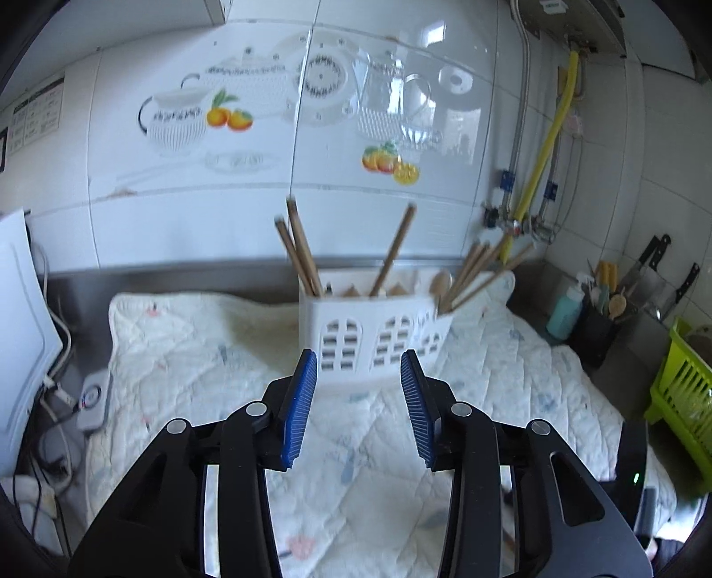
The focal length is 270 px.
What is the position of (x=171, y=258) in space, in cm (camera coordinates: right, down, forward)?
(-27.8, -4.4, 33.9)

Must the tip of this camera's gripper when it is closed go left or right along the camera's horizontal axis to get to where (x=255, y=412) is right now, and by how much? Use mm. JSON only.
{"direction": "left", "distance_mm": 31}

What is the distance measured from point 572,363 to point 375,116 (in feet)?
1.812

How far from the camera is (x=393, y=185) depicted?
404mm

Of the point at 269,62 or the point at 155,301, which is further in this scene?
the point at 155,301

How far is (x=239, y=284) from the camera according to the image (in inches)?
14.62

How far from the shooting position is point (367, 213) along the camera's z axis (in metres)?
0.414

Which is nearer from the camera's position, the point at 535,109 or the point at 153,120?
the point at 153,120

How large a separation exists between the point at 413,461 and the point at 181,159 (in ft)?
1.526

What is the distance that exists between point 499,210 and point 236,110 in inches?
18.67

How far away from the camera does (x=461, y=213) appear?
1.541 feet

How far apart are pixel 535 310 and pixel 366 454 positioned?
1.949 feet

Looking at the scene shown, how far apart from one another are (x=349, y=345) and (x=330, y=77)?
350 mm

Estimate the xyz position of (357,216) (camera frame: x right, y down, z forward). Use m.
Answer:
(-0.002, -0.108, 0.411)

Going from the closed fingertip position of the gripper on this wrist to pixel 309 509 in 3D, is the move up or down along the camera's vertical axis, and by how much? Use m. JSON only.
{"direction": "down", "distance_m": 0.170}

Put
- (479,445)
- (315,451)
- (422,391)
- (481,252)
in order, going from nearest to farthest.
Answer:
1. (479,445)
2. (422,391)
3. (481,252)
4. (315,451)

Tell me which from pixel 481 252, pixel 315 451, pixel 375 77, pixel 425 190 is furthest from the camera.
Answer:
pixel 425 190

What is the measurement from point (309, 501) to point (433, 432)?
0.211 m

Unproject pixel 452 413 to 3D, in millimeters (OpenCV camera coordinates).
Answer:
(28, 38, 74)

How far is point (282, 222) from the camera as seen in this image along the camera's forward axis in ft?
0.632

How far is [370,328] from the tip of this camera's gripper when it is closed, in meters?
0.155

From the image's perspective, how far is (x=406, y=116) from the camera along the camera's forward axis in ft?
1.160

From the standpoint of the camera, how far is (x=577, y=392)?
33.8cm

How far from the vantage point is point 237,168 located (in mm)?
317

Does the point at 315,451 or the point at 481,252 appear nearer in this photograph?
the point at 481,252

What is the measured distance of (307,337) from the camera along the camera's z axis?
0.279m

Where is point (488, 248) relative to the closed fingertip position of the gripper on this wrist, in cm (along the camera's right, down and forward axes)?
(11.3, -6.8, 8.7)
